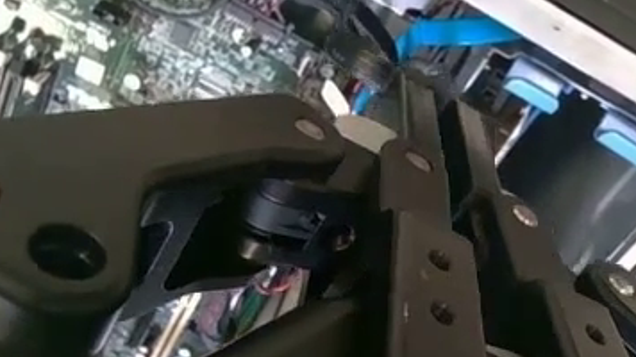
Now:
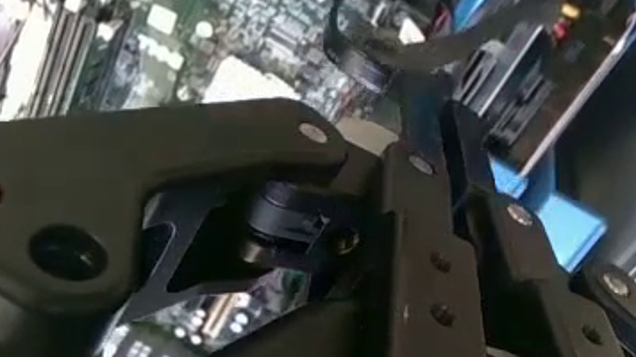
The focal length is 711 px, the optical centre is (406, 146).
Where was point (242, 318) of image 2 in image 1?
[185, 353]
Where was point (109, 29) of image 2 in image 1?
[35, 84]
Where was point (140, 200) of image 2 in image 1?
on the gripper
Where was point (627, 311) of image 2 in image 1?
on the gripper
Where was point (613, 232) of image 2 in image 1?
hidden
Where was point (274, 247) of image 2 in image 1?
on the gripper
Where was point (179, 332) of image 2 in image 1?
out of view
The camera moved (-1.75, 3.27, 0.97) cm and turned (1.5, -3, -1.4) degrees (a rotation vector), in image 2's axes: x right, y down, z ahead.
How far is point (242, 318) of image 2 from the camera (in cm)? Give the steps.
Same point in image 1: (185, 353)
Lens distortion: small
With the camera's turn undone = (185, 353) rotated by (-1.5, 3, 1.4) degrees = (219, 365)
Shift in y = 365 - 318 = 47 px
Pixels from centre = 365 - 146 = 219 px
Depth = (focal length * move down - pixels from centre * move ahead) / shift = (711 * 3.27 - 219 * 0.97) / 47 = (2324.97 - 212.43) / 47 = 2112.54 / 47 = 44.9 cm
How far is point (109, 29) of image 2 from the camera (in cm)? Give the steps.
Same point in image 1: (35, 84)
Lens distortion: small
With the camera's turn undone = (35, 84) rotated by (-1.5, 3, 1.4) degrees = (83, 96)
Shift in y = 96 - 29 = 67 px
Pixels from centre = 96 - 146 = -50 px
Depth = (focal length * move down - pixels from centre * move ahead) / shift = (711 * 3.27 - (-50) * 0.97) / 67 = (2324.97 - (-48.5)) / 67 = 2373.47 / 67 = 35.4 cm
